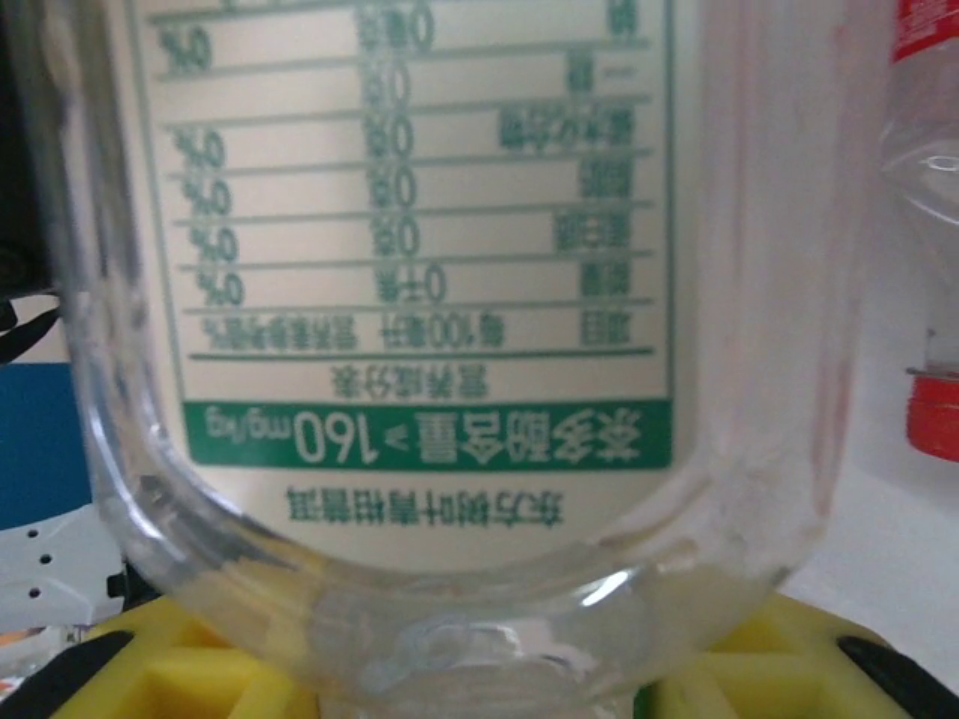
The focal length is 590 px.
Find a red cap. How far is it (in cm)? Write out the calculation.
Position in the image: (934, 405)
Edge pixels: (933, 376), (933, 454)
Size in the image = 454 - 376 = 78 px
True size: about 1.7 cm
Distance from the camera = focal length * true size / size in the image = 590 * 1.7 / 78 = 12.9 cm
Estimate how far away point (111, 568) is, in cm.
34.9
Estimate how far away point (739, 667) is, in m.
0.059
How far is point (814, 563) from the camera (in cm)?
18.5
